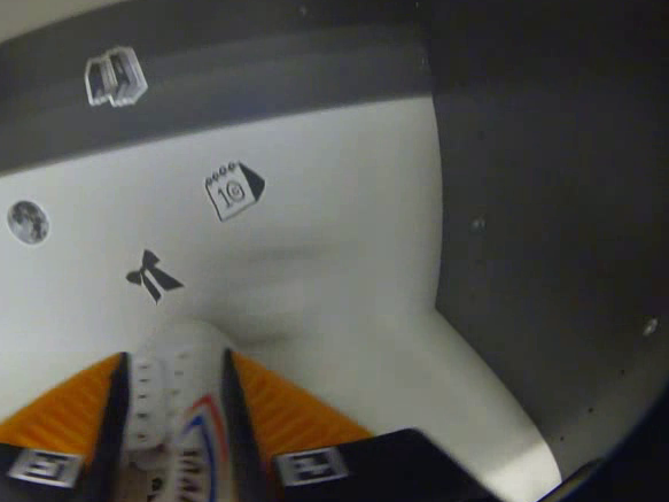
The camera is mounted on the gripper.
pixel (149, 31) → pixel (290, 106) length (inches)	5
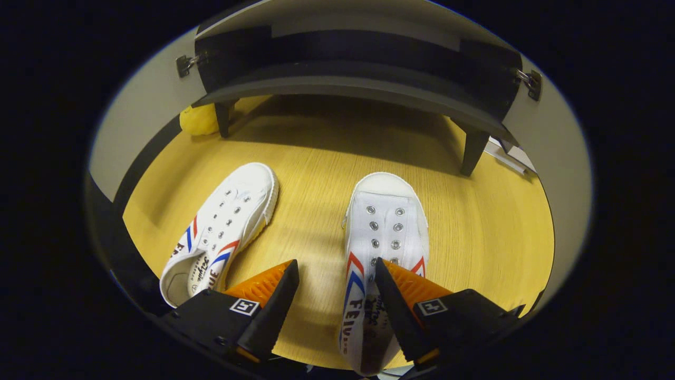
pixel (375, 274) → pixel (407, 164) length (inches)	7
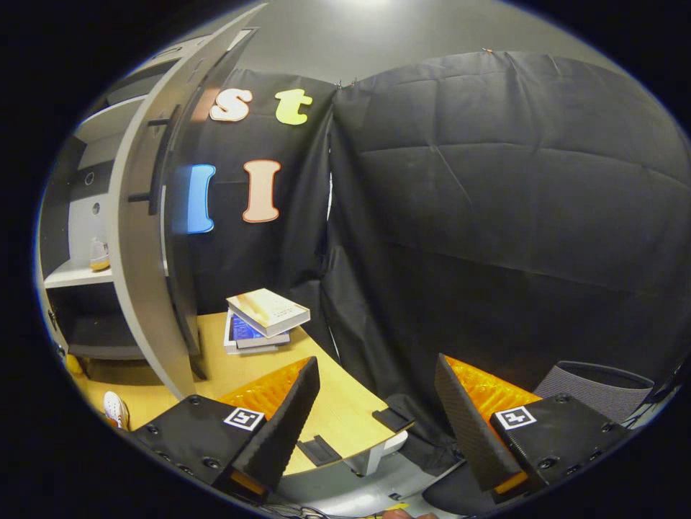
pixel (331, 300) → pixel (560, 225) length (inches)	38
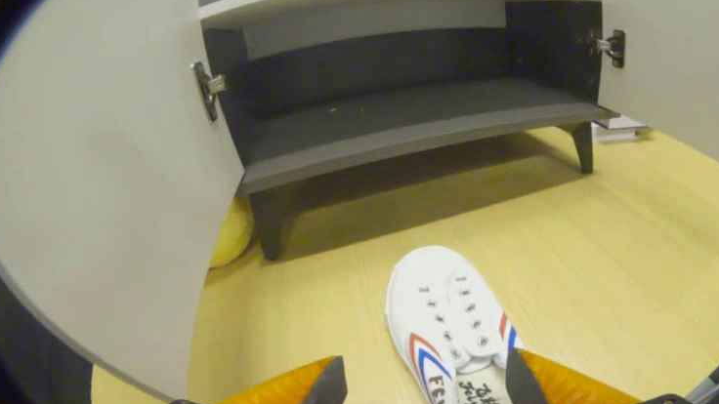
pixel (247, 246) → pixel (586, 192) length (inches)	18
